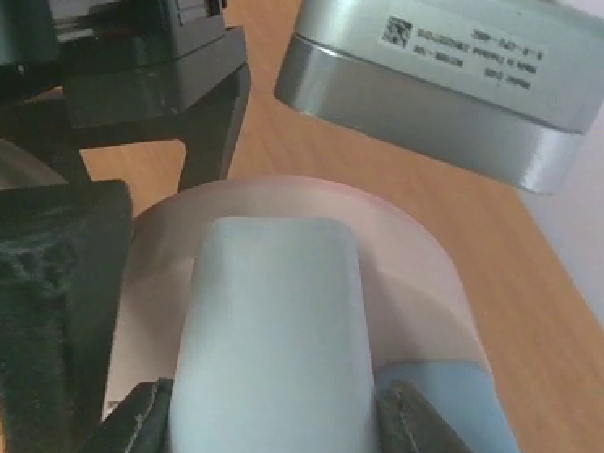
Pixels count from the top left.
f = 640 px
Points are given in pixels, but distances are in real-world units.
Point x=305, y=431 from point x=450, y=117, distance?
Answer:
That's roughly 4.3 centimetres.
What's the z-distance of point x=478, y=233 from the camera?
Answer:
Maybe 52.9 centimetres.
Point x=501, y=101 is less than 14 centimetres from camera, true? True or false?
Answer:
true
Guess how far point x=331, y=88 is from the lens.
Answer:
Depth: 8.0 centimetres.
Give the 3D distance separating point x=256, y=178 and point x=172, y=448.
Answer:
It's about 6.6 centimetres.
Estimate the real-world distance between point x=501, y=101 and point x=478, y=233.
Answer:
~46.7 centimetres
